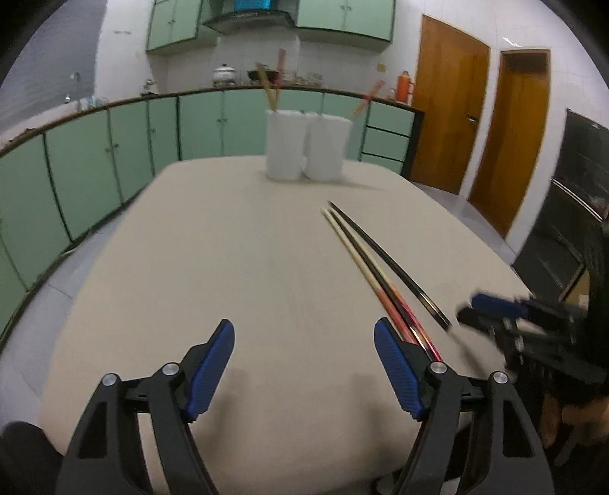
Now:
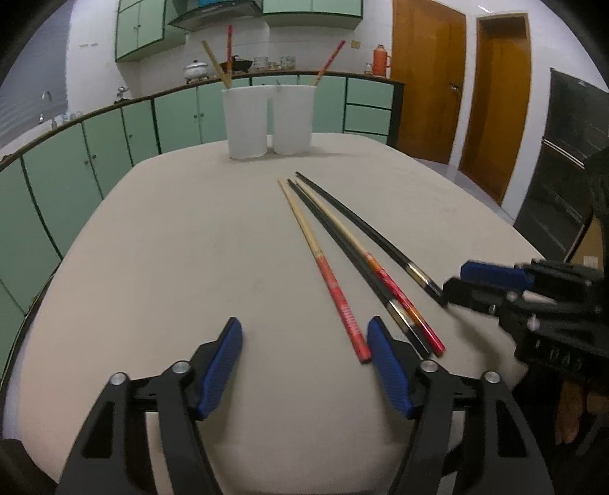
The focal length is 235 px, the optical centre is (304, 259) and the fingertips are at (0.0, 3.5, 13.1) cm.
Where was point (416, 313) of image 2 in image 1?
[426, 334]
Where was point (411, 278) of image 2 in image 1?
[422, 306]
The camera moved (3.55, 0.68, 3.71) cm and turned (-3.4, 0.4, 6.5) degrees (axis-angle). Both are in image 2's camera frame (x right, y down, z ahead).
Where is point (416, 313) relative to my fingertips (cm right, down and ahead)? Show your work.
In image 1: (426, 334)
Lens distortion: too large to triangulate
Estimated depth ≈ 13.0 cm
Right of the camera ≈ 6.9 cm
Down from the camera ≈ 3.3 cm
Offset = (right, down, depth) - fingertips = (6.9, 3.3, 13.0) - (0.0, 3.5, 13.1) = (6.9, -0.2, -0.1) cm
Is that point where the fingertips would close? no
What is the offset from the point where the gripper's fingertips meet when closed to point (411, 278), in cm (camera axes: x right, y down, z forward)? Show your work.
In image 1: (422, 306)
Lens distortion: too large to triangulate
Estimated depth ≈ 16.1 cm
Right of the camera ≈ 8.0 cm
Down from the camera ≈ 1.5 cm
Offset = (right, down, depth) - fingertips = (8.0, 1.5, 16.1) - (0.0, 3.5, 13.1) = (8.0, -2.0, 3.0) cm
Is that point where the fingertips would close? no
